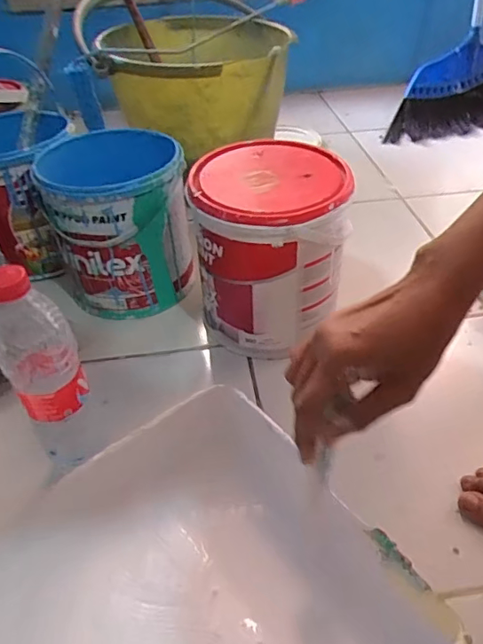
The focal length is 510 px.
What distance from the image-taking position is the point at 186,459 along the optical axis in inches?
18.17

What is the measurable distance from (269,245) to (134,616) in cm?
34.1

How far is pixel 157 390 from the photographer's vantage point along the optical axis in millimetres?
594

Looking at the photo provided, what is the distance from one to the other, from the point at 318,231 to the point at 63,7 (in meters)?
1.070

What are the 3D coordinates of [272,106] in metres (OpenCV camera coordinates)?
(0.047, -0.329, 0.783)

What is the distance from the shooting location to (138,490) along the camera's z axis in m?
0.446

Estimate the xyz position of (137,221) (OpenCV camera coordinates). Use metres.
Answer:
(-0.121, -0.117, 0.595)

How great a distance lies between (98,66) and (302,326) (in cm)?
50.3

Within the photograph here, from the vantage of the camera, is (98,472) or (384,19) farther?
(384,19)

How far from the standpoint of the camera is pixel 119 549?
41.6 centimetres

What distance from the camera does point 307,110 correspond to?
4.053ft

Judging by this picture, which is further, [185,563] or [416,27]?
[416,27]

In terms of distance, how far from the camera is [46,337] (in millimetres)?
404

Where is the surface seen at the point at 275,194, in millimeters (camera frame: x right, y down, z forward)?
(35, -132, 530)

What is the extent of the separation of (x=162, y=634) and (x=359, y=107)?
1.275m

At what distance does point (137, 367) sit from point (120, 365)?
2.0 centimetres

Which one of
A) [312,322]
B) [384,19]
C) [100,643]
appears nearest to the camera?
[100,643]

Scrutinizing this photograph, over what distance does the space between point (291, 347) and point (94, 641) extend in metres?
0.349

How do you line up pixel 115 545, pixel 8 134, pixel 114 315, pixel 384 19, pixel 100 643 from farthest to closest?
pixel 384 19, pixel 8 134, pixel 114 315, pixel 115 545, pixel 100 643

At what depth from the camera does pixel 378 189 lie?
92.4 centimetres

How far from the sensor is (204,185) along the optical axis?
533mm

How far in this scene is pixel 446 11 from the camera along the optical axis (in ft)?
4.549

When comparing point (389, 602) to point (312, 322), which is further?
point (312, 322)
